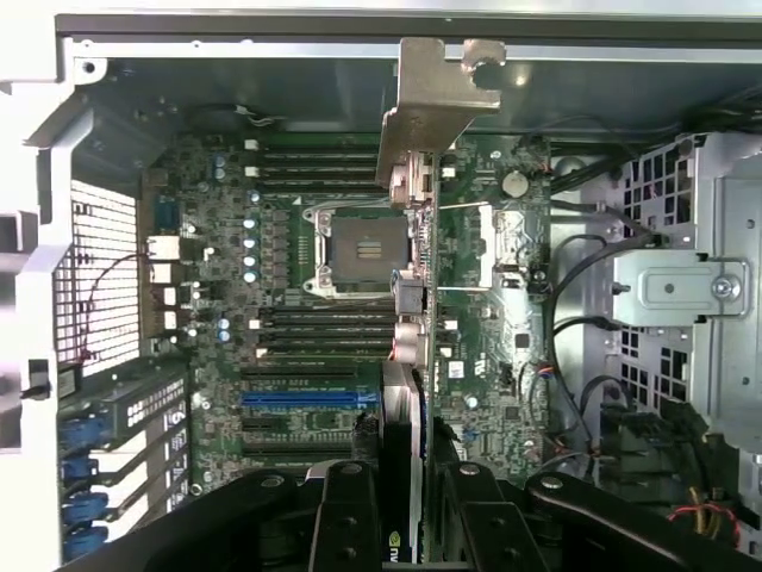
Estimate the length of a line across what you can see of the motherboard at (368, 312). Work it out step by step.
Physical span ~ 30.1 cm
Edge pixels: (149, 312), (539, 312)
Span in the image = 539 - 149 = 390 px
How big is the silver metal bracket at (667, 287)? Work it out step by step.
Physical span ~ 8.8 cm
Edge pixels: (614, 287), (749, 287)
Span in the image = 749 - 614 = 135 px
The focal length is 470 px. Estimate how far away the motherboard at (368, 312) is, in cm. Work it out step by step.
Depth = focal length * physical span / span in the image = 470 * 30.1 / 390 = 36.3 cm
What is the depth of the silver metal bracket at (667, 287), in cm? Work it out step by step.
Depth = focal length * physical span / span in the image = 470 * 8.8 / 135 = 30.6 cm
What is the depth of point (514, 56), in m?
0.218
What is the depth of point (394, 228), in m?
0.365
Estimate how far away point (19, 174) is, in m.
0.375
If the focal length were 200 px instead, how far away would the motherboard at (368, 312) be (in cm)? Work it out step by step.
Depth = focal length * physical span / span in the image = 200 * 30.1 / 390 = 15.4 cm
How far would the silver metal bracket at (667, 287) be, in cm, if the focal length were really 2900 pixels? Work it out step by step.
Depth = focal length * physical span / span in the image = 2900 * 8.8 / 135 = 189.0 cm
